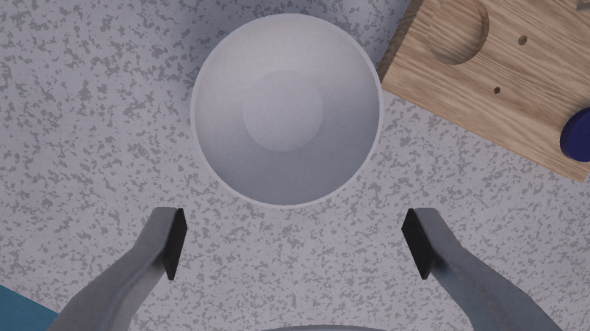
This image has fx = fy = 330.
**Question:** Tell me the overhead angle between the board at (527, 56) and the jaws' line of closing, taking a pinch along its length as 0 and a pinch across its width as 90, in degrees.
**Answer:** 23 degrees

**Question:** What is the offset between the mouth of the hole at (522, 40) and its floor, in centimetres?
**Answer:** 0.4 cm

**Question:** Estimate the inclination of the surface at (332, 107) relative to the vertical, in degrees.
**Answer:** 50 degrees

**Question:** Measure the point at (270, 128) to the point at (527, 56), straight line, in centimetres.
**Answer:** 18.2 cm

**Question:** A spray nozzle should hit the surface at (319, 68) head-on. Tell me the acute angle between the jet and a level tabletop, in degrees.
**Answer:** 48 degrees

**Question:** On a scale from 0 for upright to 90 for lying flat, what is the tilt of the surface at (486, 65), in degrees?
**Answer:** 90 degrees

